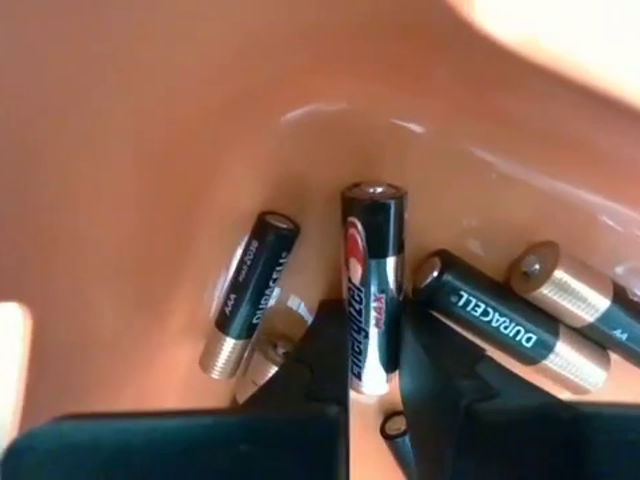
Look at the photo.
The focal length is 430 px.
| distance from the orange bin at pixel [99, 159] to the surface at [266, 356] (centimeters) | 5.6 |
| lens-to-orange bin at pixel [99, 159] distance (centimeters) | 9.1 |
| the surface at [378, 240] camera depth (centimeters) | 8.1 |
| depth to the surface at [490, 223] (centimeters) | 9.0 |
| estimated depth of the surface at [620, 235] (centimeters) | 8.9 |
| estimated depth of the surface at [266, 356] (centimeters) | 10.0 |
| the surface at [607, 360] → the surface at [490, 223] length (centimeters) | 4.2 |
